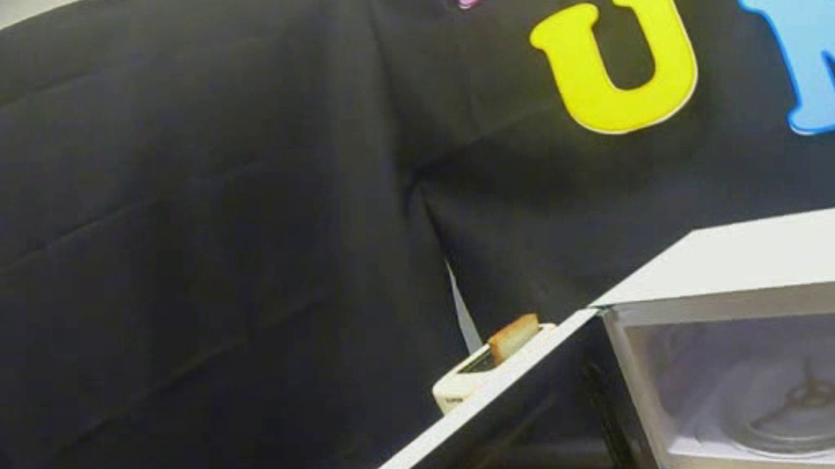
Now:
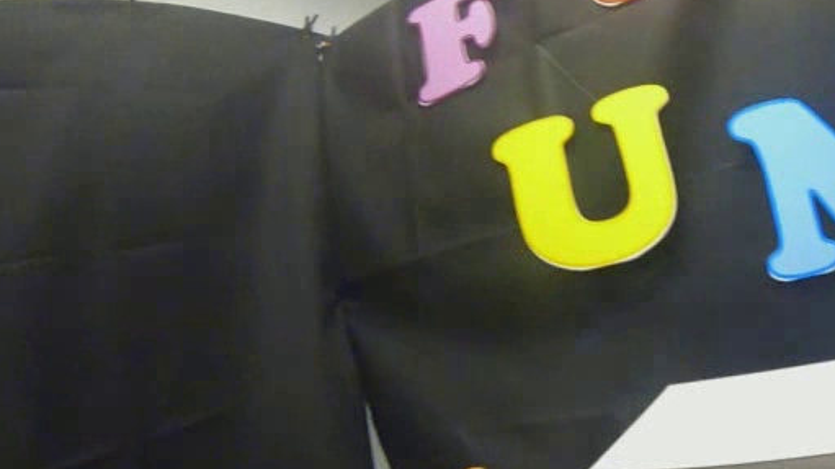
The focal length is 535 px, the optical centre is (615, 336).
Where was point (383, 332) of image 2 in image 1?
[459, 207]
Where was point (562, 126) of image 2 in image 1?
[588, 12]
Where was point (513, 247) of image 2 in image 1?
[560, 119]
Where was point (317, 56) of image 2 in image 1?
out of view
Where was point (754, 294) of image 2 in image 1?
[779, 148]
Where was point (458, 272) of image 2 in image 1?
[517, 148]
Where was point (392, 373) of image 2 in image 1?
[472, 242]
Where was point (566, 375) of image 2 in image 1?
[619, 231]
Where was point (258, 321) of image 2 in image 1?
[345, 213]
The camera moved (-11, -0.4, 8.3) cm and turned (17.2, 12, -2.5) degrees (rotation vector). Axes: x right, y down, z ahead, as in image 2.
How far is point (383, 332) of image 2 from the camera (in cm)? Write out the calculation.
Match in image 1: (459, 207)
Lens distortion: too large to triangulate
Depth ≈ 98.8 cm
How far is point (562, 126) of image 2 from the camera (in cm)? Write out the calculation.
Match in image 1: (588, 12)
Lens distortion: too large to triangulate
Depth ≈ 81.5 cm
